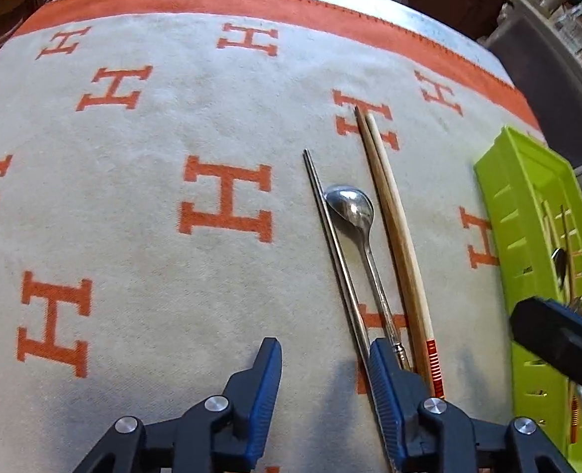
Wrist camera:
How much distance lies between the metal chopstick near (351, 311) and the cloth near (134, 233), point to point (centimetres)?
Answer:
11.3 cm
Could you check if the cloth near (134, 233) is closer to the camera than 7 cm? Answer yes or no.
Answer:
no
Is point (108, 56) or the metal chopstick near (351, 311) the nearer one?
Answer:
the metal chopstick near (351, 311)
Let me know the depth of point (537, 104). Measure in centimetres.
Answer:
55.1 cm
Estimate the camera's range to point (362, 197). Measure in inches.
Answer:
6.6 in
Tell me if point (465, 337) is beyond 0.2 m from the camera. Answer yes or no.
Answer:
no
